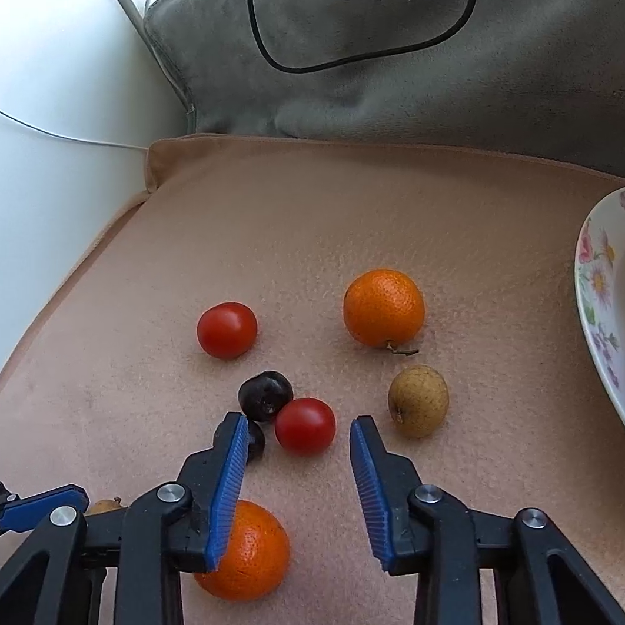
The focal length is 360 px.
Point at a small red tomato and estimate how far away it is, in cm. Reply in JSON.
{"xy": [305, 425], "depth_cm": 14.2}
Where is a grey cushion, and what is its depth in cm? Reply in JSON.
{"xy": [350, 79], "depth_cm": 21.5}
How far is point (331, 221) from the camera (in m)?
0.231
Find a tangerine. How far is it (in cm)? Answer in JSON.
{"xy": [384, 309], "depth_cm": 14.6}
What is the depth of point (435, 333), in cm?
16.1
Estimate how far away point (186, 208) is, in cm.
31.9
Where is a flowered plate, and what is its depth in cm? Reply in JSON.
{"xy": [605, 313], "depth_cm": 11.0}
